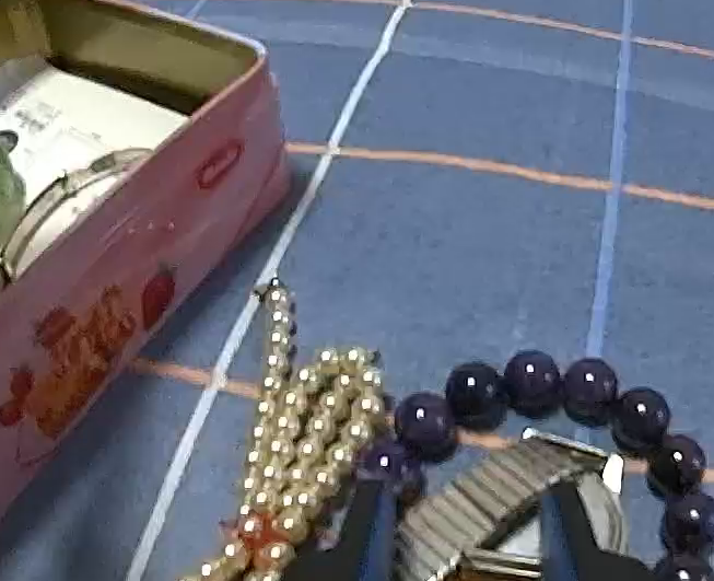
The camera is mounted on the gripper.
<question>How far off is the surface at 75,503 from whoever took this picture? No need to be exact.</question>
<answer>About 15cm</answer>
<question>camera to the surface at 171,535 distance pls
No need to be exact.</question>
<answer>About 15cm</answer>
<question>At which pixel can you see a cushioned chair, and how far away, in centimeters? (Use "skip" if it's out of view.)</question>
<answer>skip</answer>
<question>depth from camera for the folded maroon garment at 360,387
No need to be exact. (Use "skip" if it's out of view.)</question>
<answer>skip</answer>
<question>Find a tin and give the pixel. (Use "skip" if it's out of view.)</question>
<answer>58,341</answer>
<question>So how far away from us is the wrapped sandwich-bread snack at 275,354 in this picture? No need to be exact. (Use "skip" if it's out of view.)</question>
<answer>skip</answer>
